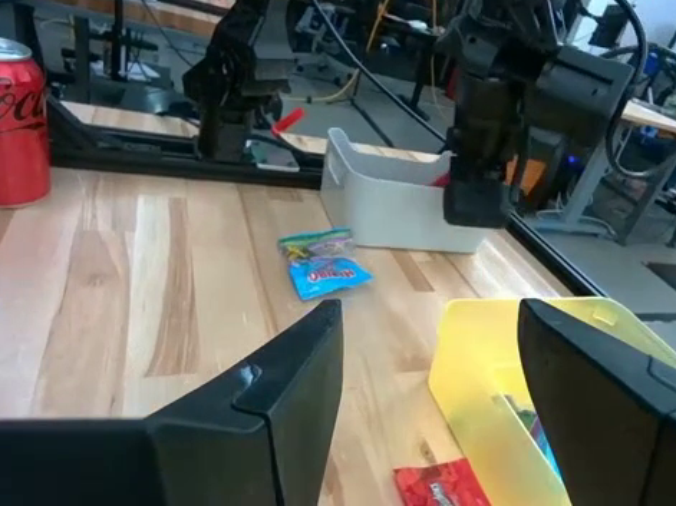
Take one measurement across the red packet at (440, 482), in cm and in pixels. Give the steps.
Physical span ~ 5.1 cm
Endpoints: (395, 482), (477, 482)
Span in the image = 477 - 395 = 82 px
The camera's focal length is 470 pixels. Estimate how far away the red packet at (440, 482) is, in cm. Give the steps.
Distance = focal length * physical span / span in the image = 470 * 5.1 / 82 = 29.2 cm
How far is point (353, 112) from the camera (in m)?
3.948
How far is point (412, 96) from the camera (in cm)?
469.4
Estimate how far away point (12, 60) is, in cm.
33.4
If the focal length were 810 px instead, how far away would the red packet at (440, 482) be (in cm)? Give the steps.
Distance = focal length * physical span / span in the image = 810 * 5.1 / 82 = 50.4 cm
